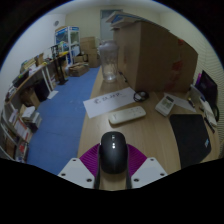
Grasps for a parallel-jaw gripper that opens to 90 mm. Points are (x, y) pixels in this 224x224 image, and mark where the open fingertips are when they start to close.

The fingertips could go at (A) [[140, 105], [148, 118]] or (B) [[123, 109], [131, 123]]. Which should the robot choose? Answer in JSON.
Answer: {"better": "B", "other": "slips"}

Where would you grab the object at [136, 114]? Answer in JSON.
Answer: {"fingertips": [[123, 108], [131, 124]]}

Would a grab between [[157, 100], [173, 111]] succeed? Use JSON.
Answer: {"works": true}

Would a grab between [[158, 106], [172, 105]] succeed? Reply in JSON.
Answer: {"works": false, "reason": "too_narrow"}

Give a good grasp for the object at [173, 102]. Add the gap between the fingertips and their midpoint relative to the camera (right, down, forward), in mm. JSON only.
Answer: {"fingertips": [[158, 100], [173, 110]], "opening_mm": 76, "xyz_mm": [216, -24, 303]}

